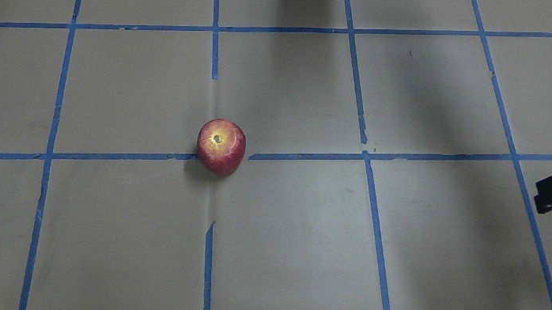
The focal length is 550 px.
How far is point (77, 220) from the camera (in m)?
0.798
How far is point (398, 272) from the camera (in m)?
0.780
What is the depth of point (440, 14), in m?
1.011
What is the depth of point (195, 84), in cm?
91.4
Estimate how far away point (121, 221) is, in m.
0.798
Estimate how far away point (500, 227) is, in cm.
82.0
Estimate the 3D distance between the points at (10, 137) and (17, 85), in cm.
9.2
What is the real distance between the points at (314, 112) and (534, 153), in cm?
35.6
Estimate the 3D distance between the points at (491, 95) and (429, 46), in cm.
13.2
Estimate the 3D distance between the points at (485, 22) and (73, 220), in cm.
77.4
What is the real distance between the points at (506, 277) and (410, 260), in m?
0.135
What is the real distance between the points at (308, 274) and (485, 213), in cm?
28.7
